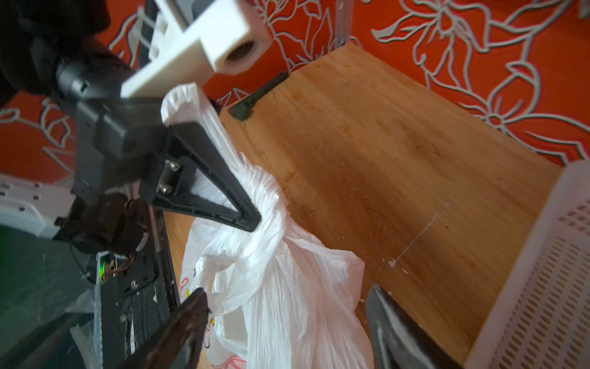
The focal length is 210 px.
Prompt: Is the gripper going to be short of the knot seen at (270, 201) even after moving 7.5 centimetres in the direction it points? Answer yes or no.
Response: No

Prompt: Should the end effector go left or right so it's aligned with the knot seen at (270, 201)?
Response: That's left.

